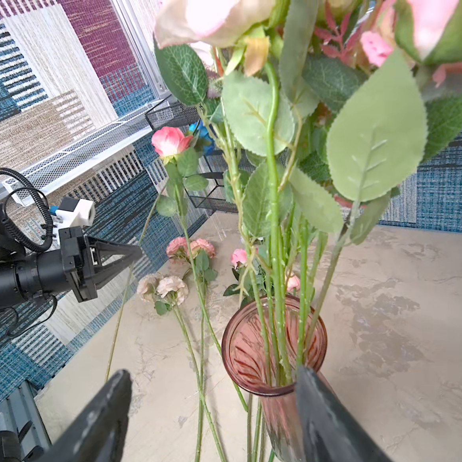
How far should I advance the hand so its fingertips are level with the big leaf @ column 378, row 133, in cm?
7.4 cm
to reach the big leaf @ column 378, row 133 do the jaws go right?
yes
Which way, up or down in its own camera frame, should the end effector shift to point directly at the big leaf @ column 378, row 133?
up
